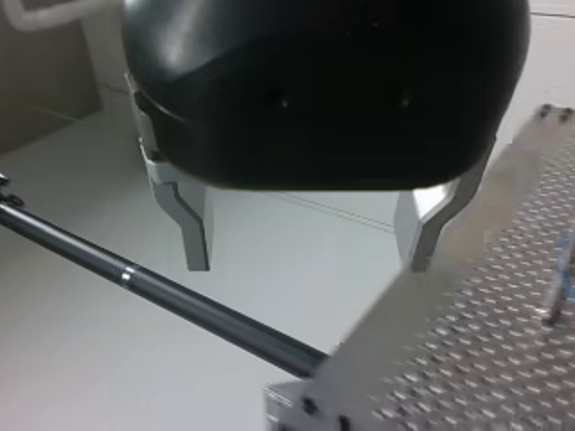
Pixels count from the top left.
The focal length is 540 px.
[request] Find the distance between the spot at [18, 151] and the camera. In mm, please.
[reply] 2332
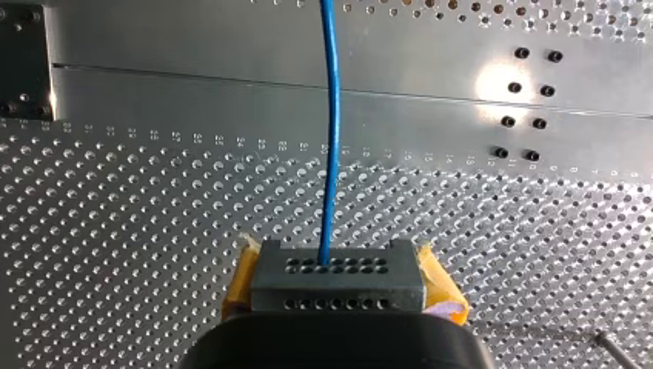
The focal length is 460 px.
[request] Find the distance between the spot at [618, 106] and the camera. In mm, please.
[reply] 429
